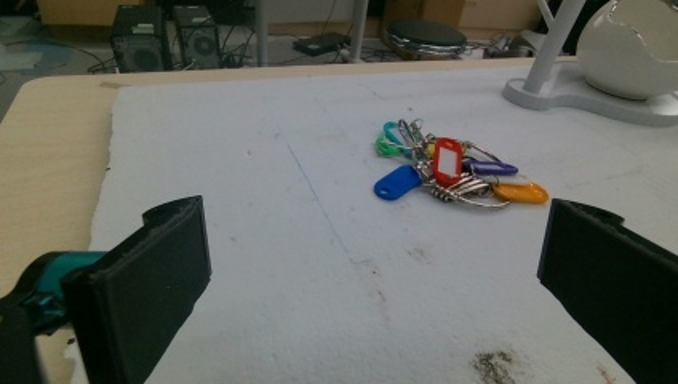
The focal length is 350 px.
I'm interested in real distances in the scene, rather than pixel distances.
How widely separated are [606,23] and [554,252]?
0.45 m

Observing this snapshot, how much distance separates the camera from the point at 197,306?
175mm

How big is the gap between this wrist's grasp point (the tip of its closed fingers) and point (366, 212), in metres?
0.13

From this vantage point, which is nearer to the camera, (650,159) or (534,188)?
(534,188)

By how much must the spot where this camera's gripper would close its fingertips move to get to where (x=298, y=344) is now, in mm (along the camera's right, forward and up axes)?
(-29, 53, -66)

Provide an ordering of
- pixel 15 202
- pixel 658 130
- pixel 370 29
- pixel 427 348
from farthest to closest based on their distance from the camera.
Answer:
pixel 370 29
pixel 658 130
pixel 15 202
pixel 427 348

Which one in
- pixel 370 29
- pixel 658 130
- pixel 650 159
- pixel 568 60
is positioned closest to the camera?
pixel 650 159

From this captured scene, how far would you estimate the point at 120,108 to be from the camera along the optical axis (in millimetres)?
308

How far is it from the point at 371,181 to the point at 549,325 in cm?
14.4

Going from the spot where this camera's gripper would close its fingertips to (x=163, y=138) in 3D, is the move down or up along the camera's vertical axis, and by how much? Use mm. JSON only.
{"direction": "up", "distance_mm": 51}

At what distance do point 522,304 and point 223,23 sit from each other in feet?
8.69

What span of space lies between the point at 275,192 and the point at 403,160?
112 millimetres

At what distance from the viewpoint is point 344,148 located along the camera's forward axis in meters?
0.30

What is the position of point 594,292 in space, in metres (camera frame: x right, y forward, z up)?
(0.057, 0.077, -0.022)

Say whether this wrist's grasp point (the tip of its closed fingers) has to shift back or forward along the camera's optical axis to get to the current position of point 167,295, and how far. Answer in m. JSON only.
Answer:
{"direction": "back", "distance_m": 0.044}

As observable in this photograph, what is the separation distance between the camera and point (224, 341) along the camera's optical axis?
0.16 metres

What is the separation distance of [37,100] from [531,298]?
0.45 meters

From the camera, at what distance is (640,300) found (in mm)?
66

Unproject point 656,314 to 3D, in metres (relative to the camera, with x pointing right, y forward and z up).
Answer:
(0.058, 0.063, -0.022)

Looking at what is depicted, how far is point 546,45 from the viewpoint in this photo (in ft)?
1.25

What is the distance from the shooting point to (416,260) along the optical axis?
0.700 ft

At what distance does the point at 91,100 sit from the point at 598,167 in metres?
0.50

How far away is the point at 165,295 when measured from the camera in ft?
0.23

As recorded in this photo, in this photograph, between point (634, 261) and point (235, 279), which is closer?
point (634, 261)

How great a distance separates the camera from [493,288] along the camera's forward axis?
8.01 inches

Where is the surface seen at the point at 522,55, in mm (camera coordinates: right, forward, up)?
(1086, 2047, 813)

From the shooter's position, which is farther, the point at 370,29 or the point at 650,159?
the point at 370,29
